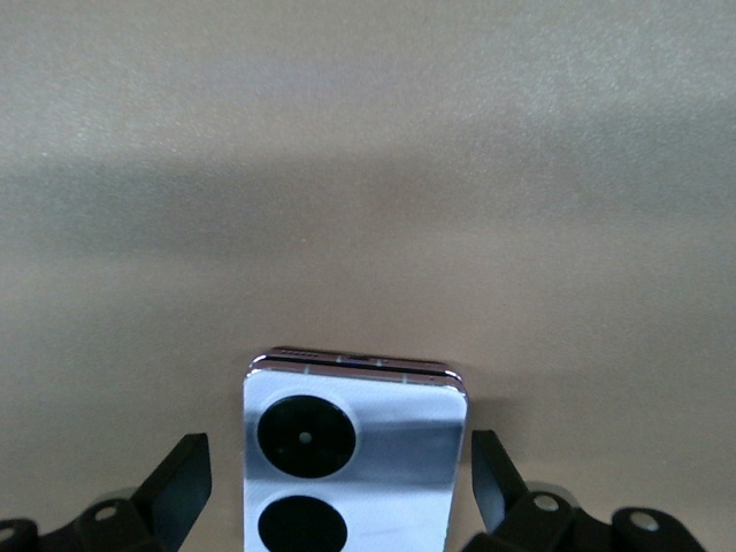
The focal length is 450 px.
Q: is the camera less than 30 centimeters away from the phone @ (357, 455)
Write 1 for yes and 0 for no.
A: 1
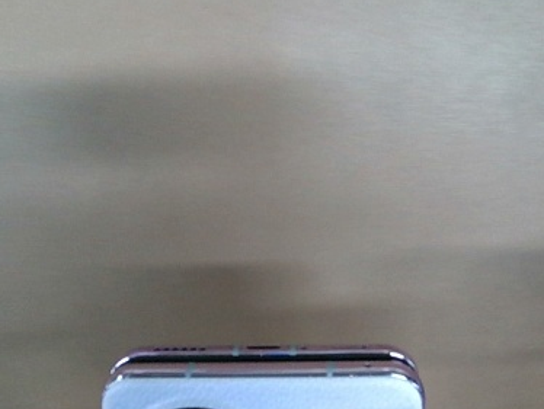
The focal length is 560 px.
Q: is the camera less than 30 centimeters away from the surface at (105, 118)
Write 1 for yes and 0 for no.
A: 1
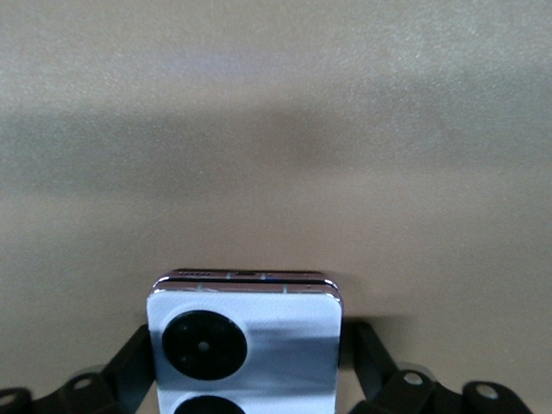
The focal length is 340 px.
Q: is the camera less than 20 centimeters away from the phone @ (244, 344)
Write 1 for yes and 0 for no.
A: 1
